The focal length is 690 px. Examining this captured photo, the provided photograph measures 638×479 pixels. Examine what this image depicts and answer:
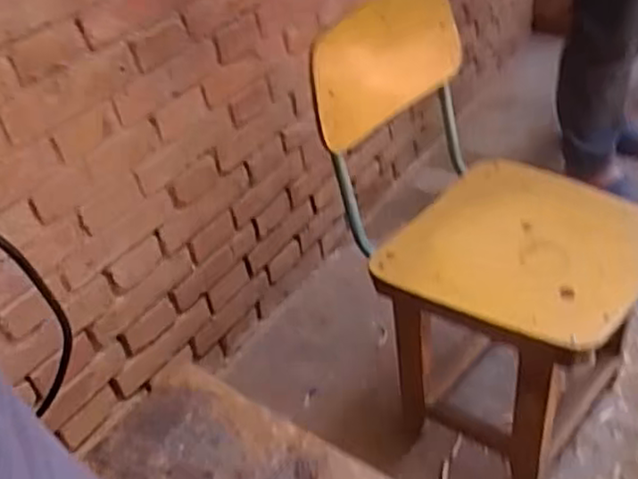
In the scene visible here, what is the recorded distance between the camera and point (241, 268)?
1.41m

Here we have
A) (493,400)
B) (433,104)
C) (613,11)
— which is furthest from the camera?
(433,104)

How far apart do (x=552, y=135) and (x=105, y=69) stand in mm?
1422

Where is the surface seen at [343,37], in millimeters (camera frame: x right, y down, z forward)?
(35, -287, 967)

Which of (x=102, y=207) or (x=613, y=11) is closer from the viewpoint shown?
(x=102, y=207)

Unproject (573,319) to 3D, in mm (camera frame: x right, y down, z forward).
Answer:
(336, 106, 915)

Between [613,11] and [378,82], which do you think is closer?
[378,82]

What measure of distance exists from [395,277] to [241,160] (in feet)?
1.56

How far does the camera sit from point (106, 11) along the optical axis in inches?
39.36

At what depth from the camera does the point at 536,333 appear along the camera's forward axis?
90.0 cm

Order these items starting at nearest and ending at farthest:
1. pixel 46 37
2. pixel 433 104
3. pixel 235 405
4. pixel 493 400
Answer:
pixel 235 405, pixel 46 37, pixel 493 400, pixel 433 104

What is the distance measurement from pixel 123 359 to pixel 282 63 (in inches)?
25.37

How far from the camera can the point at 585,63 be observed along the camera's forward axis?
1537 mm

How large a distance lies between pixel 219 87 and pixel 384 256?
458 millimetres

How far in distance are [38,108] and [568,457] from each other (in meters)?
1.00

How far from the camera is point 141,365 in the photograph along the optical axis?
1.25 meters

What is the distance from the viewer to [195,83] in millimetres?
1183

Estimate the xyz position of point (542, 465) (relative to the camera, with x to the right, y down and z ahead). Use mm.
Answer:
(346, 350, 1078)

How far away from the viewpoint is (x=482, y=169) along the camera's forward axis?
3.880ft

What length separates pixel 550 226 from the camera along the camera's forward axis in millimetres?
1067

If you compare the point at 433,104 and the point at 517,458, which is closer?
the point at 517,458

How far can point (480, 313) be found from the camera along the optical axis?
3.059 ft

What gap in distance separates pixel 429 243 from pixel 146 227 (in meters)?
0.48
